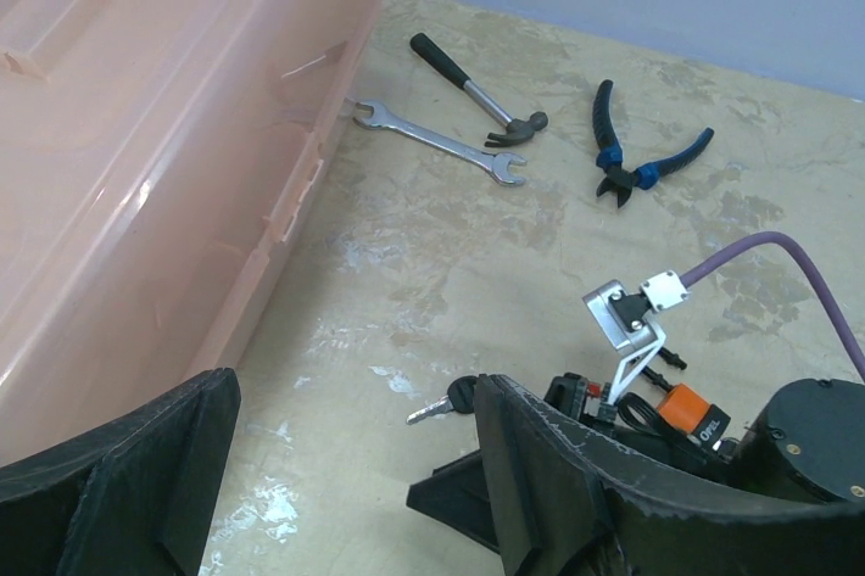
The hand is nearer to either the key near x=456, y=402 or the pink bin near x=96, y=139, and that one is the pink bin.
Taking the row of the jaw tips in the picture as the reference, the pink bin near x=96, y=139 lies above it.
